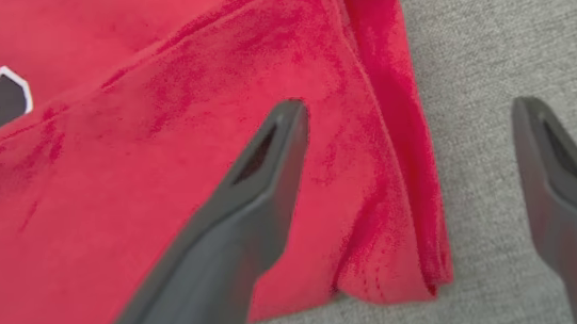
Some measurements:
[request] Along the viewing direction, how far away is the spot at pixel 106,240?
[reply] That's 17.5 cm.
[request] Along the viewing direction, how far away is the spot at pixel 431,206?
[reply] That's 12.8 cm.
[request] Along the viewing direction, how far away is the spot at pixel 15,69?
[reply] That's 20.8 cm.
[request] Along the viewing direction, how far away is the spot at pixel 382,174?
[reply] That's 13.8 cm.
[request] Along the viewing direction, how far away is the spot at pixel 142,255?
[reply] That's 16.7 cm.
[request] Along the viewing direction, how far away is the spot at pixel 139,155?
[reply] That's 17.7 cm.
